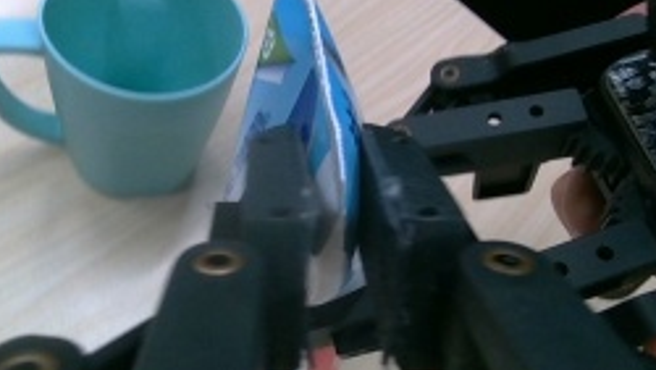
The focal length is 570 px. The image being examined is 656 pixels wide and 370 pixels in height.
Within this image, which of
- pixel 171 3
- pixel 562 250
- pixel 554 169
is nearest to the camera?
pixel 562 250

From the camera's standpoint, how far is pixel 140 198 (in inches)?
11.76

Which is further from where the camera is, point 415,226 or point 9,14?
point 9,14

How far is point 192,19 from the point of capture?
0.904 feet

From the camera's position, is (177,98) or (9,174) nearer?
(177,98)

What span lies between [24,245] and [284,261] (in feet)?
0.772

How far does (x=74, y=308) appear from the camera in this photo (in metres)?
0.261

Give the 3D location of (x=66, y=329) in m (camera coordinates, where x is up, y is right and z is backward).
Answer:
(-0.066, -0.120, -0.256)

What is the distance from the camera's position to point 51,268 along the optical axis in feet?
0.872

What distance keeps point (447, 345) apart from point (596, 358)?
25 millimetres

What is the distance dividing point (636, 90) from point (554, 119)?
19 millimetres

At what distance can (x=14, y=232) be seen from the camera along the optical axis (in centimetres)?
26.8

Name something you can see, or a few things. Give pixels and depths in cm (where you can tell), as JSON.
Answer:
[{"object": "mug", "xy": [137, 69], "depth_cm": 30.0}, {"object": "tube", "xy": [308, 69]}]

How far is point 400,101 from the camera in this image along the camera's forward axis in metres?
0.401

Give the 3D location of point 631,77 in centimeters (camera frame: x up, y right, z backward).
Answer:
(2.6, 7.3, -14.3)

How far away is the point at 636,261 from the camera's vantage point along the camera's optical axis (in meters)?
0.128

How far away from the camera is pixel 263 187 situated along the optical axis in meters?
0.087

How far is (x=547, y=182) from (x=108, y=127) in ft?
0.980
